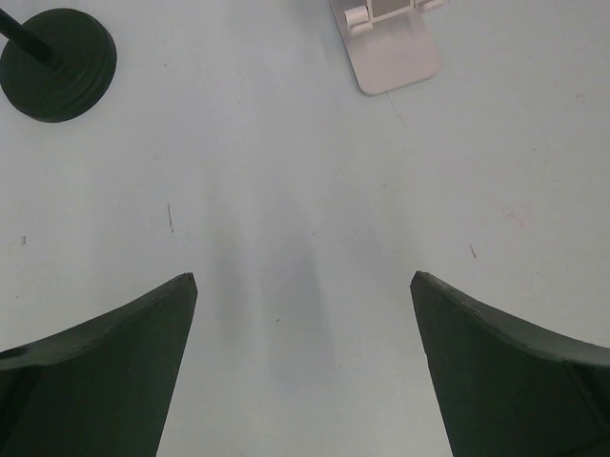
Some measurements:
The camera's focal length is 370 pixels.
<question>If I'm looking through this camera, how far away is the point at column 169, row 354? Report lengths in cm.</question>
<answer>About 12 cm.</answer>
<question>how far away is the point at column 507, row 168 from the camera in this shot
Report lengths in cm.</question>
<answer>About 28 cm.</answer>
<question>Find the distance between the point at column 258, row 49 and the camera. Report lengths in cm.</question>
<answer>About 32 cm.</answer>
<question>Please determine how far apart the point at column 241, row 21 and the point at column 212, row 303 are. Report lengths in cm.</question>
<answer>About 25 cm.</answer>
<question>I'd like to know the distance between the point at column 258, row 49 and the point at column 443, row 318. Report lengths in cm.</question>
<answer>About 29 cm.</answer>
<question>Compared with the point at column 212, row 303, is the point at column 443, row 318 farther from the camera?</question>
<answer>No.</answer>
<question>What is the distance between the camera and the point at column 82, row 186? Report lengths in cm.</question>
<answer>About 32 cm.</answer>
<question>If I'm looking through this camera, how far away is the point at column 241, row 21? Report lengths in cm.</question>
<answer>About 33 cm.</answer>
